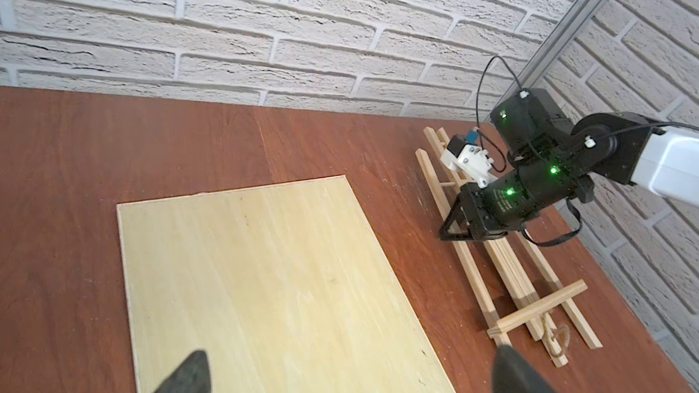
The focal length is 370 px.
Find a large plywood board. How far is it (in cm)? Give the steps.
Location: (260, 278)
Endpoints: (133, 353), (417, 320)
Size in the image = √((417 − 133)² + (353 − 320)²) = 286 px
Actual size ≈ 30.3 cm
Depth = focal length × actual size ÷ size in the image = 370 × 30.3 ÷ 286 = 39.2 cm
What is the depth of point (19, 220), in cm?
36.2
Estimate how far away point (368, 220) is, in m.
0.535
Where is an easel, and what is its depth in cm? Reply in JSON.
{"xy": [535, 307], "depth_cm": 50.5}
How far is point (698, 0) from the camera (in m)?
0.609
